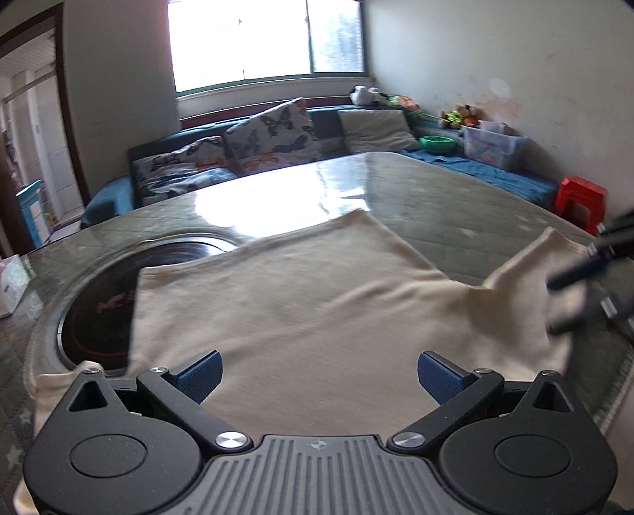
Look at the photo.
Q: what is distance of the spot at pixel (289,79) to the camera
A: 8.4 ft
Q: does the spot at pixel (329,64) sit closer to the lens than the spot at pixel (490,87) does
Reply YES or NO.
A: NO
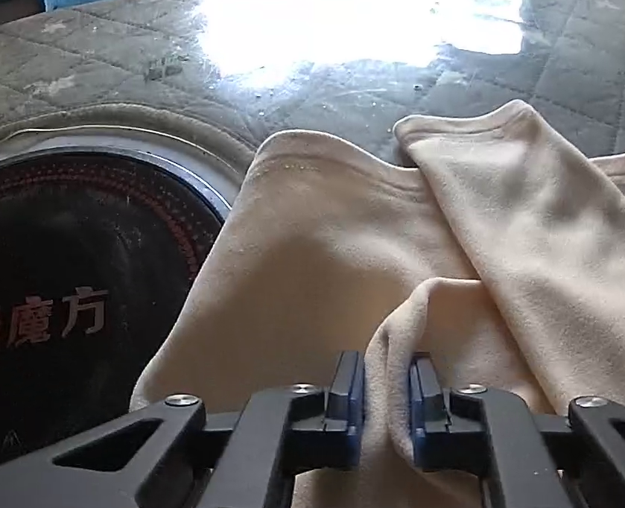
Q: what is distance of the spot at pixel (591,78) to the camera
A: 1.0 ft
Q: does the spot at pixel (379,141) sit closer to the lens than the spot at pixel (21,83) does
Reply YES or NO.
A: YES
